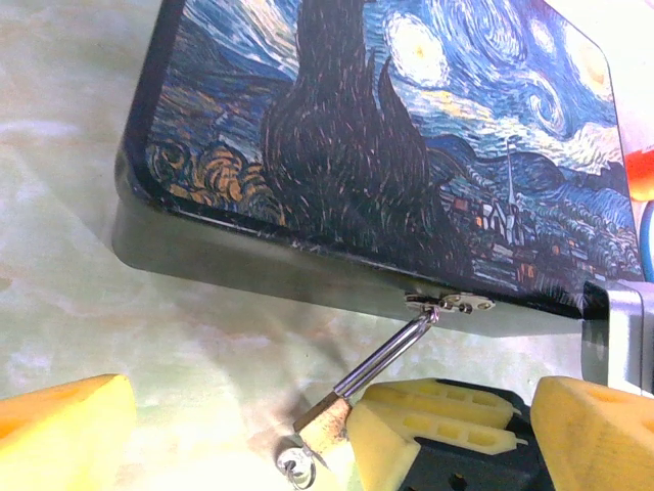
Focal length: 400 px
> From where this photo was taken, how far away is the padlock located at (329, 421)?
17.3 centimetres
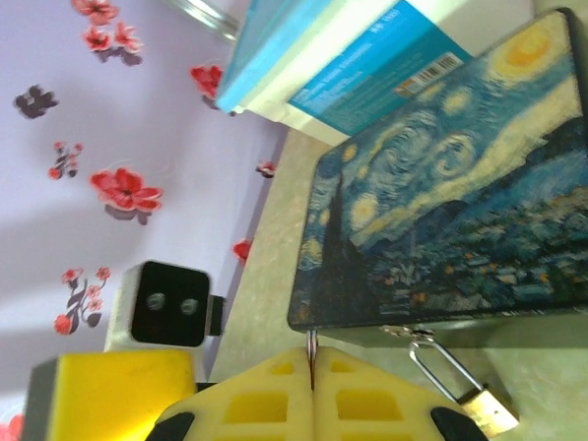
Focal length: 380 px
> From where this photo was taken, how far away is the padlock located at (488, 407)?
23.0 centimetres
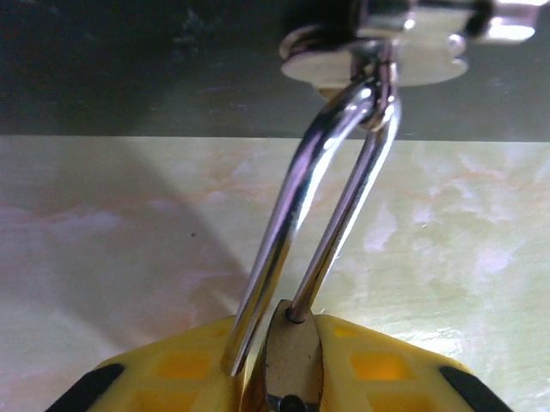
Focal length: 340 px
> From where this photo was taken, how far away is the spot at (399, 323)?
10.2 centimetres
